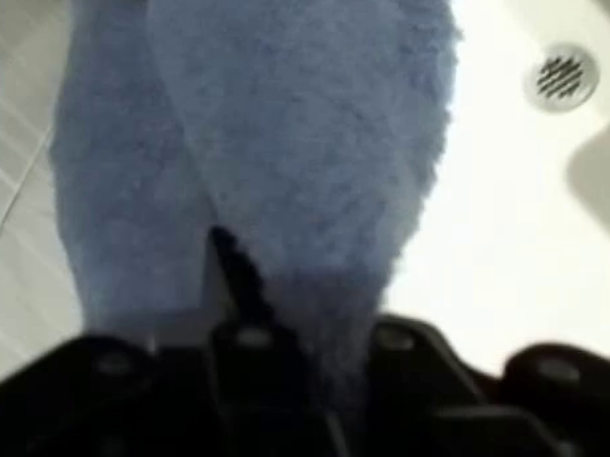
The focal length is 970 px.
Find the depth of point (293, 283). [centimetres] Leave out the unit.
15.0
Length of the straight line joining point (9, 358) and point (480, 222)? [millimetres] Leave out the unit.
1236
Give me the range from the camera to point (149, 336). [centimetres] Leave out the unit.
16.4
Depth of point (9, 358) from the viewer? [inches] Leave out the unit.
28.7
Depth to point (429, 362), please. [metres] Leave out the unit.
0.130
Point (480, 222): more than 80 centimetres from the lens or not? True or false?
true
